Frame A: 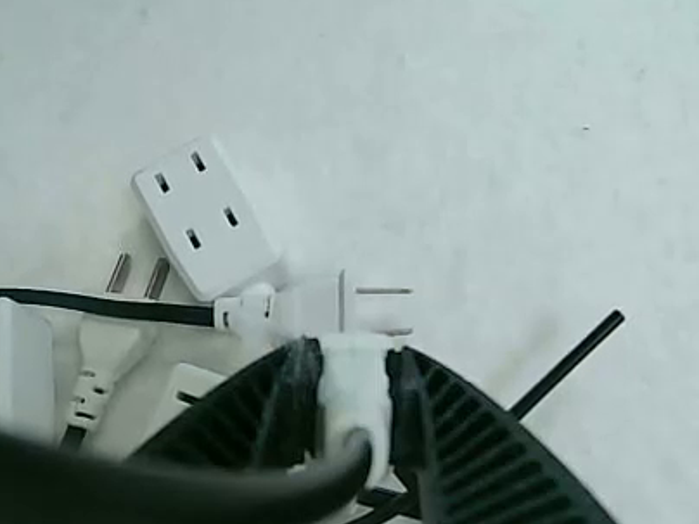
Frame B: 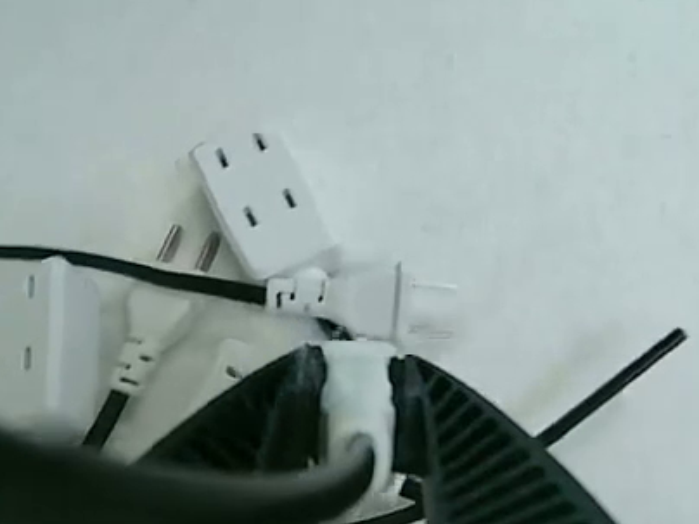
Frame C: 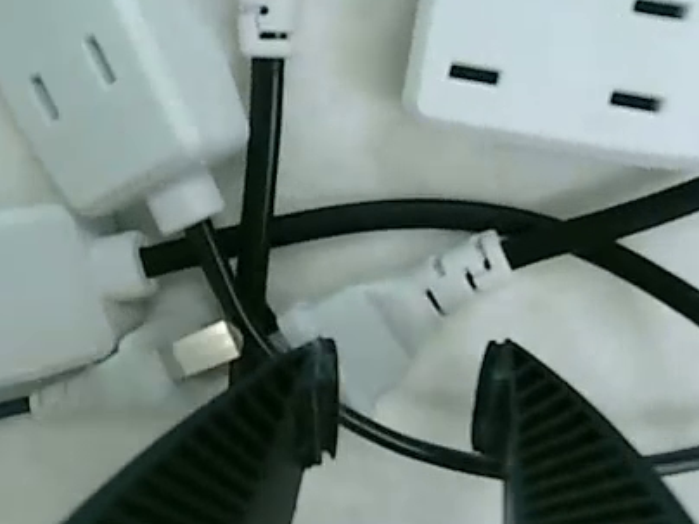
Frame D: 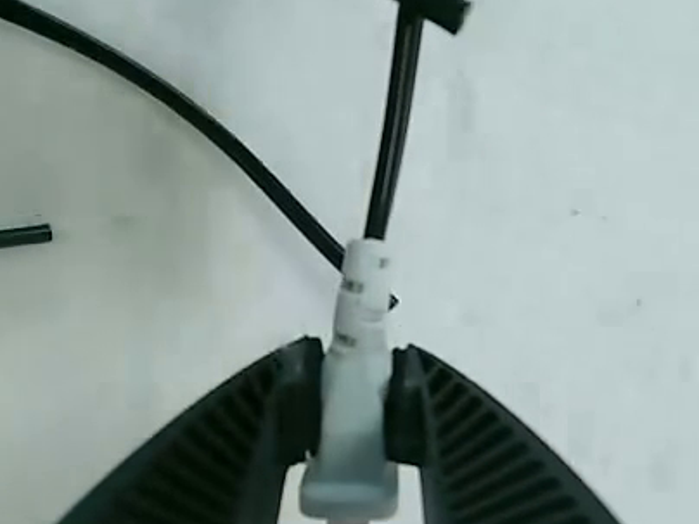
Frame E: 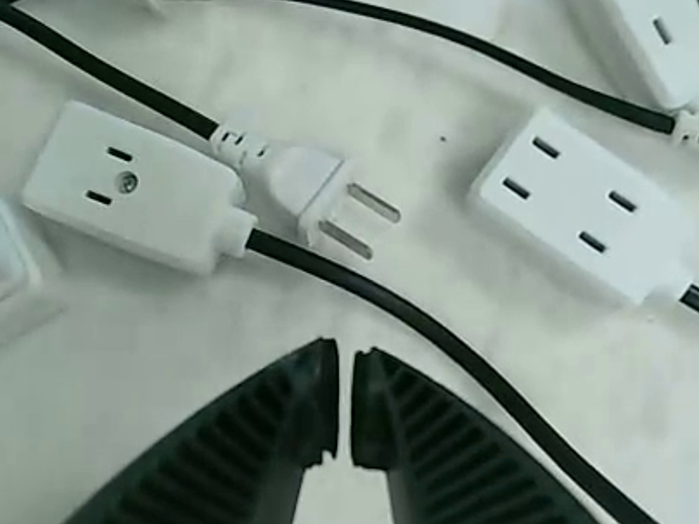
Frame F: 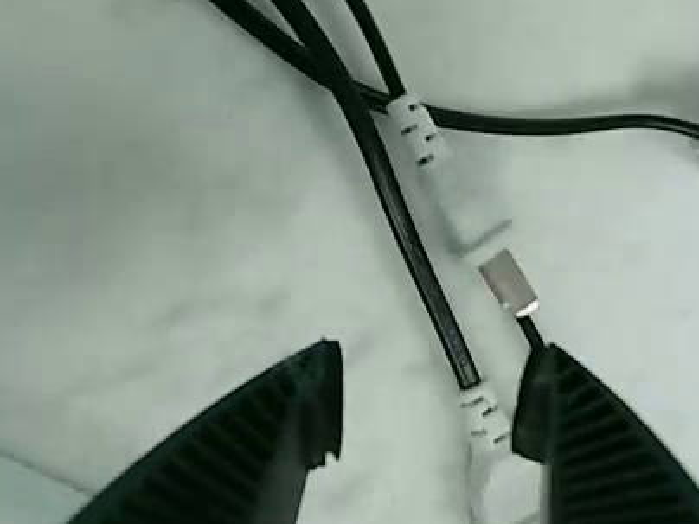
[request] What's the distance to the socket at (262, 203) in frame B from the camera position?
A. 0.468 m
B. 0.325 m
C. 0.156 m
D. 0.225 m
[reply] D
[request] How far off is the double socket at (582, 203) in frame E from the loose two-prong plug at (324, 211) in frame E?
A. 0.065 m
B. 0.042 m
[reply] A
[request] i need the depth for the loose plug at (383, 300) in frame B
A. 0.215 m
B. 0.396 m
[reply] A
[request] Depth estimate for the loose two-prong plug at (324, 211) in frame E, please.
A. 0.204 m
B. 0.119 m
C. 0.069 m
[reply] A
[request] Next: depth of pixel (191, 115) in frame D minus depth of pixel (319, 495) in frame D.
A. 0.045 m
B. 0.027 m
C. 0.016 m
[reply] A
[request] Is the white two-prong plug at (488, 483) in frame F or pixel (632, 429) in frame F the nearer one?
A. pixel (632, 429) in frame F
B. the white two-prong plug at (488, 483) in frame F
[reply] A
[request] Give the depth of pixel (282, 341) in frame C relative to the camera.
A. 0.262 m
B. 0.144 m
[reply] B
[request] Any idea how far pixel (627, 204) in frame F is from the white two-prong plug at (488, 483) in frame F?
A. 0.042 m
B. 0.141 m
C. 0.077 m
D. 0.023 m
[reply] C
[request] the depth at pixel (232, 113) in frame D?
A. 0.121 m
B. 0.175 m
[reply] B
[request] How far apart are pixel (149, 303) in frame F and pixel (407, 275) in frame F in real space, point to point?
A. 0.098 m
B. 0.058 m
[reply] B
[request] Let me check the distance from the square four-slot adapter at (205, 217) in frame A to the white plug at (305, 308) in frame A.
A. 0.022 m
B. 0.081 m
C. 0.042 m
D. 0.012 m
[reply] C
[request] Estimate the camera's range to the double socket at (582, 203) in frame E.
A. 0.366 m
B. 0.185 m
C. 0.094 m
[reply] B
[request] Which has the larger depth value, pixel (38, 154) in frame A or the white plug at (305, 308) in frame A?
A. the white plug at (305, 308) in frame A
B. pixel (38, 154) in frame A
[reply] B
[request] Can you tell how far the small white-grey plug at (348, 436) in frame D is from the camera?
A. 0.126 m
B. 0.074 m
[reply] A
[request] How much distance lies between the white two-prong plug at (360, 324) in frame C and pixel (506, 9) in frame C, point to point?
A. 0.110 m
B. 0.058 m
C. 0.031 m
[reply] B
